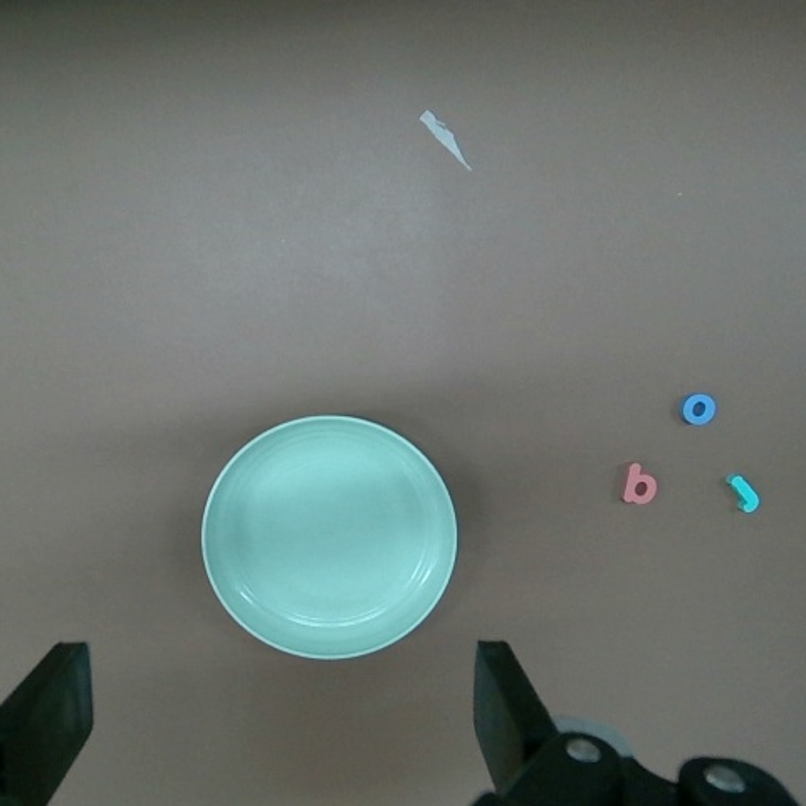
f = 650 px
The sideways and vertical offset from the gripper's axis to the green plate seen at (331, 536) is 1 centimeter right and 7 centimeters down.
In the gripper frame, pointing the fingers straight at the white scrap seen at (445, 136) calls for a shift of 10 centimeters right and 24 centimeters up.
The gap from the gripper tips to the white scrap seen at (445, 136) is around 43 centimeters.
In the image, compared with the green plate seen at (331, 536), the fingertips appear lower.
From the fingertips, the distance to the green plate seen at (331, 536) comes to 36 centimeters.
